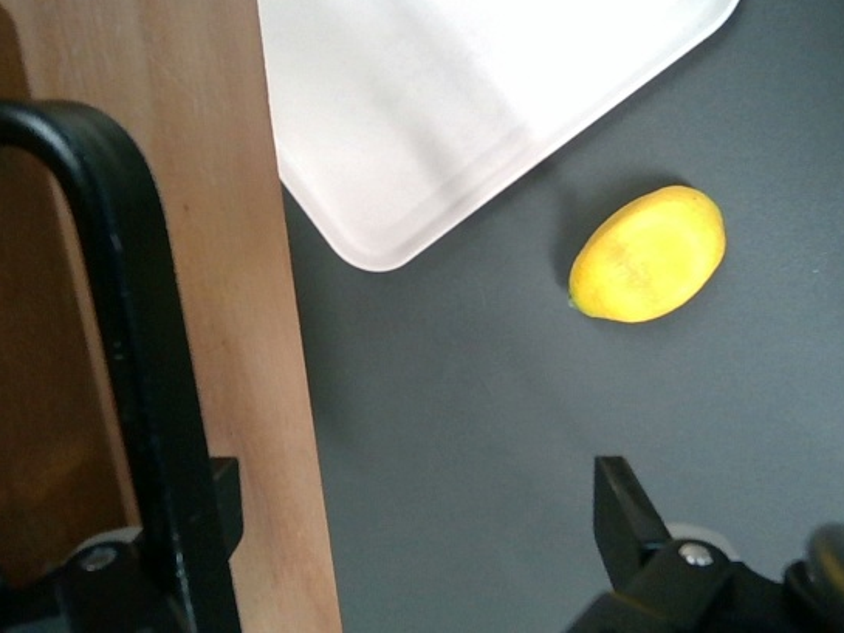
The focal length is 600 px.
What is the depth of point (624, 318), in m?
0.299
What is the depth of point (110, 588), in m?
0.087
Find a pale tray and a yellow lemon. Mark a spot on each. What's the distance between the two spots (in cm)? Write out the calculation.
Pale tray: pixel (488, 30), depth ≈ 31.4 cm
Yellow lemon: pixel (646, 256), depth ≈ 28.6 cm
Difference in the image plane ≈ 14.1 cm
Depth difference = 31.4 - 28.6 = 2.8 cm
Straight-line distance = √(difference in the image plane² + depth difference²) = √(14.1² + 2.8²) = 14.4 cm
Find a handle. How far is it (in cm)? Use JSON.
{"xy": [118, 339], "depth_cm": 8.3}
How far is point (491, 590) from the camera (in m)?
0.416
